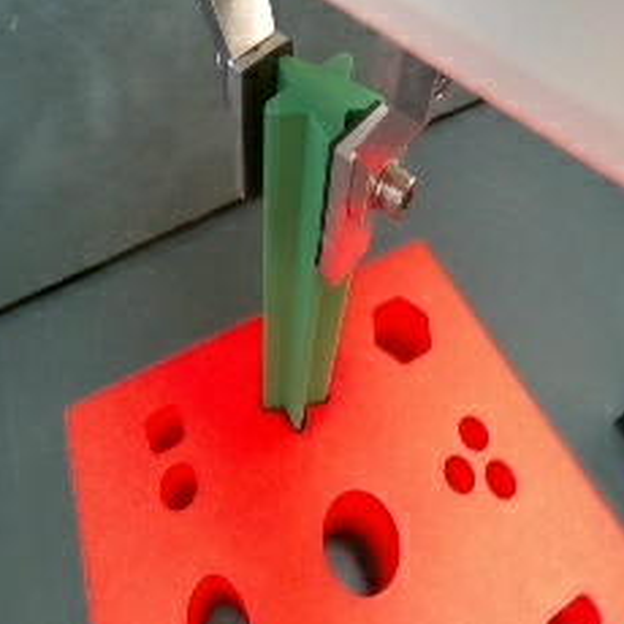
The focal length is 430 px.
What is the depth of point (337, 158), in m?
0.110
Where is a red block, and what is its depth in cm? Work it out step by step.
Location: (231, 492)
Endpoints: (69, 442), (560, 442)
Span in pixels = 560 − 69 = 491 px
True span ≈ 25.2 cm
Depth = focal length × true span / span in pixels = 430 × 25.2 / 491 = 22.1 cm
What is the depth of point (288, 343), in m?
0.188
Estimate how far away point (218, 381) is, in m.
0.234
